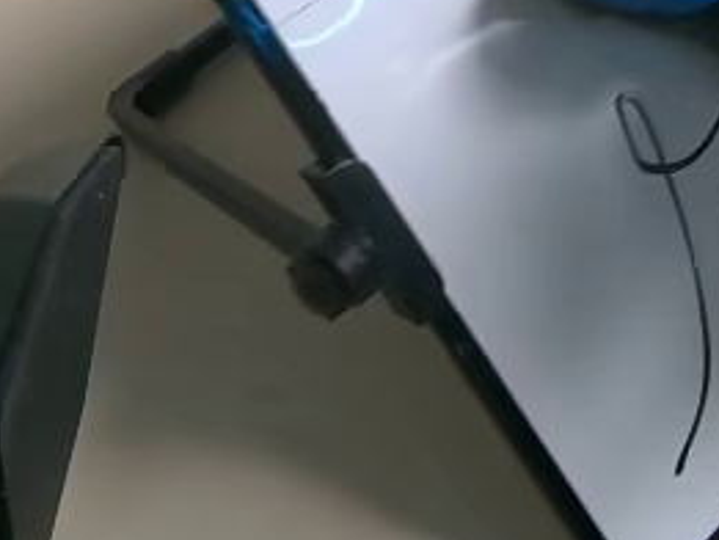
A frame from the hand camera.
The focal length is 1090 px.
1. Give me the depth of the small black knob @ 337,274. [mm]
184 mm
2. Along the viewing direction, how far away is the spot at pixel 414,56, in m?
0.189 m
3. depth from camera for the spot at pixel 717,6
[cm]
20.9 cm
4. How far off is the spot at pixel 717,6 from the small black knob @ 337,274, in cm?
9.4 cm
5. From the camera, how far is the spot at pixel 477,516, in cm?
24.7 cm
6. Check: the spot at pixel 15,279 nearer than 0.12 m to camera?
yes
